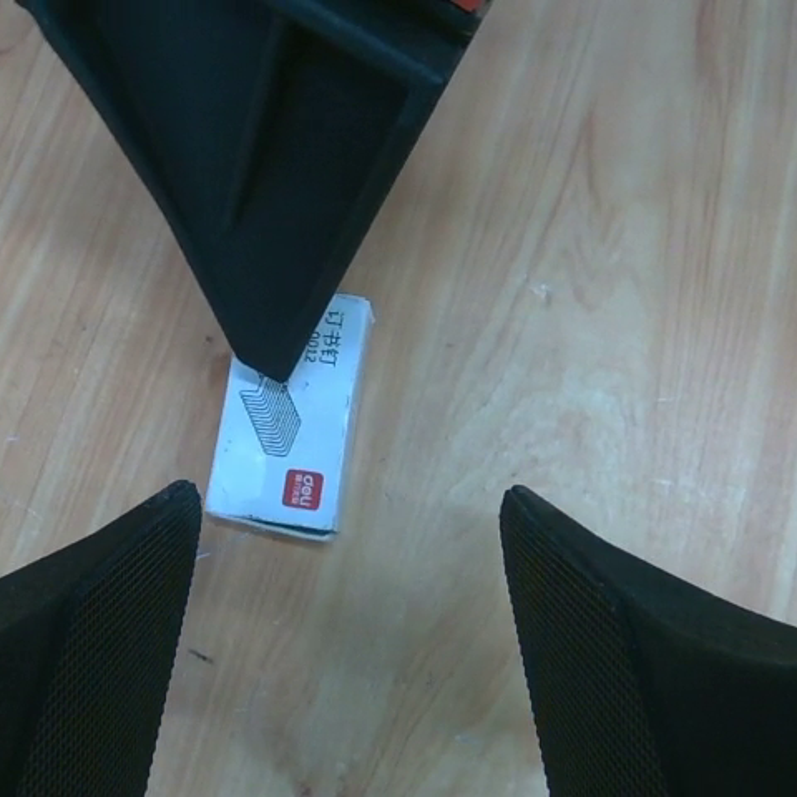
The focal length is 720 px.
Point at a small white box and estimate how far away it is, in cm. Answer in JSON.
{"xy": [288, 422], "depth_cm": 16.4}
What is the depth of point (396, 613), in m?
0.17
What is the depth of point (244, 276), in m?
0.14
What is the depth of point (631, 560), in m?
0.10
